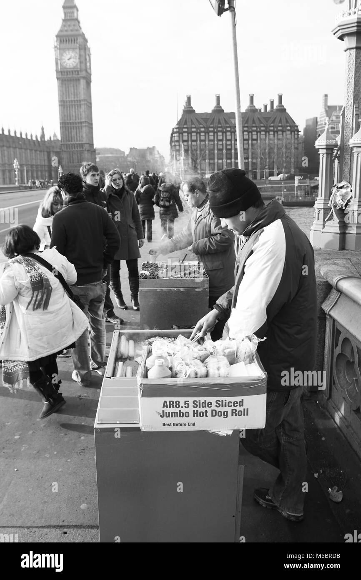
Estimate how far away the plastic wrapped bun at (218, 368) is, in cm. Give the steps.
Opposite edges: (204, 365), (230, 365)
Physical span ≈ 10.9 cm
Apparent span = 230 − 204 = 26 px
Focal length ≈ 480 px
Distance from the camera = focal length × physical span ÷ apparent span = 480 × 10.9 ÷ 26 = 201.2 cm
